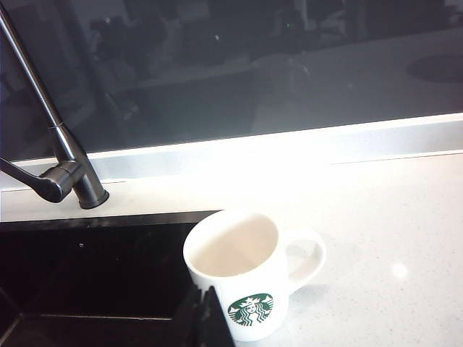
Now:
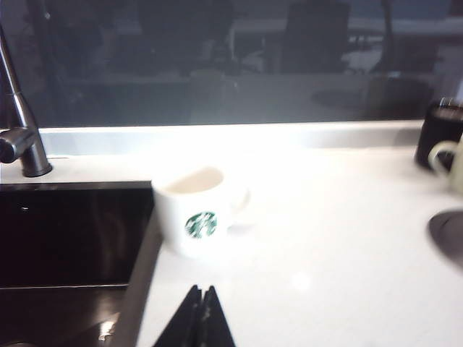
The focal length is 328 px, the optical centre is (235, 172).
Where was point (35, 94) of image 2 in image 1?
[84, 118]
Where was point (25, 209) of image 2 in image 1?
[82, 245]
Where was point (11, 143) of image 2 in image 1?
[56, 183]
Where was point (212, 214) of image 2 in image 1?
[263, 295]
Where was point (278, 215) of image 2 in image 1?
[366, 268]
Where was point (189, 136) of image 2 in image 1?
[249, 149]
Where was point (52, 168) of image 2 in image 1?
[109, 195]
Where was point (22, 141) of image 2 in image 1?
[68, 177]
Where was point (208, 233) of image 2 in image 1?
[261, 317]
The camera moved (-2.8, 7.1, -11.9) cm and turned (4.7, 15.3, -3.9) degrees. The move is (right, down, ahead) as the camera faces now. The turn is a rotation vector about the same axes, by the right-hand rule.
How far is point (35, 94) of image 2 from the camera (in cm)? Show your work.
Match in image 1: (84, 118)
Lens distortion: small
Without the rotation = (84, 118) rotated by (-4.7, -15.3, 3.9) degrees = (-33, 123)
Shift in x = -33 − 35 = -68 px
Pixels from centre = -33 − 235 = -268 px
Depth = (focal length × move right − pixels from centre × move ahead) / shift = (328 × (-2.8) − (-268) × (-11.9)) / (-68) = (-918.4 − 3189.2) / (-68) = -4107.6 / (-68) = 60.4 cm
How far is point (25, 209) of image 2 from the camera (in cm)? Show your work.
Match in image 1: (82, 245)
Lens distortion: small
Without the rotation = (82, 245) rotated by (-4.7, -15.3, 3.9) degrees = (-56, 275)
Shift in x = -56 − 25 = -81 px
Pixels from centre = -56 − 235 = -291 px
Depth = (focal length × move right − pixels from centre × move ahead) / shift = (328 × (-2.8) − (-291) × (-11.9)) / (-81) = (-918.4 − 3462.9) / (-81) = -4381.3 / (-81) = 54.1 cm
